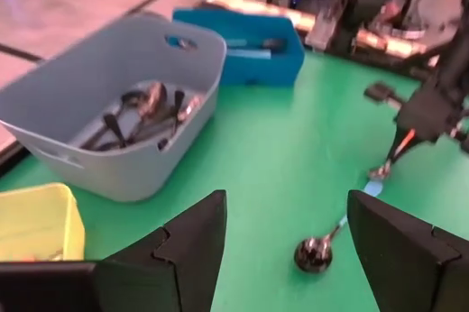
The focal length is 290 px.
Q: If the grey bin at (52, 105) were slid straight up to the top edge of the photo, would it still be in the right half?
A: no
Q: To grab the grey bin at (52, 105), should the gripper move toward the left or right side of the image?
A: left
